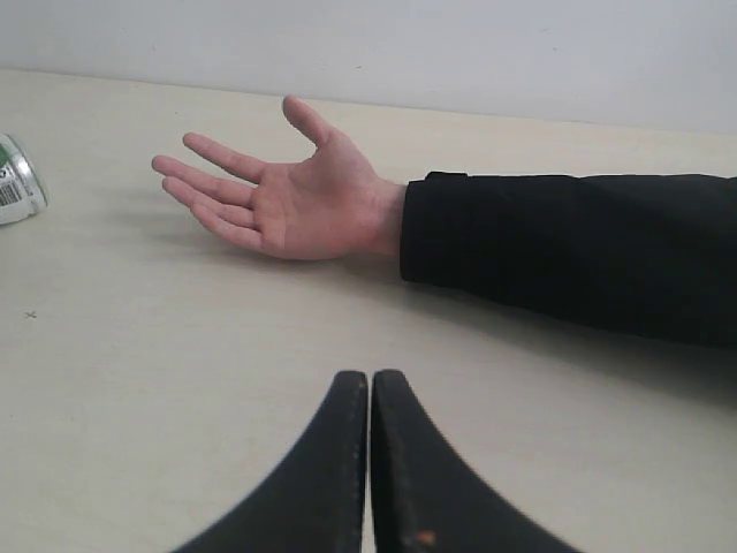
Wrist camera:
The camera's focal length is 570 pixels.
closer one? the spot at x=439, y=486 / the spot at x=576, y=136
the spot at x=439, y=486
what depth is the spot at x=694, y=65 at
59.4 cm
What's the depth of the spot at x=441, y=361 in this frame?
39.3 cm
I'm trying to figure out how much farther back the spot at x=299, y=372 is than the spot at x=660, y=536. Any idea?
7.6 cm
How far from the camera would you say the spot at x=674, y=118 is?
63.6 cm
